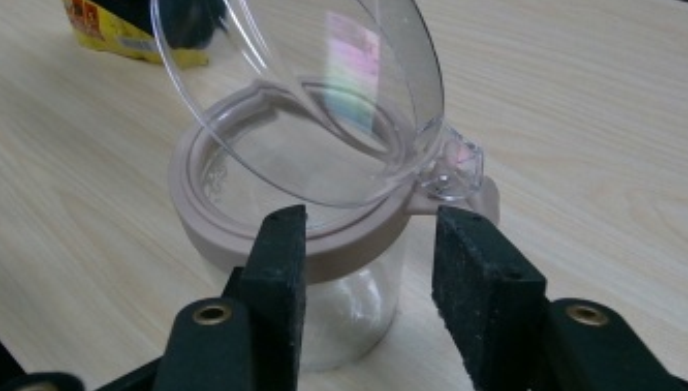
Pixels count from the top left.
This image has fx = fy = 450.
Question: Who is nearer to the camera, the hinge at [457, 168] or the jar at [339, 315]? Tell me briefly.
Answer: The hinge sits closer.

Question: How far does pixel [383, 369] lie from the point of view of this shot? Tell me briefly.
Answer: I'd estimate 19 centimeters.

Question: What's nearer the camera in this picture, pixel [436, 377] or pixel [195, 212]? Tell me briefly.
Answer: Pretty sure it's pixel [195, 212].

Question: which of pixel [158, 282] and pixel [246, 363] does the camera see from farther away
Tell me briefly.
Answer: Pixel [158, 282] is more distant.

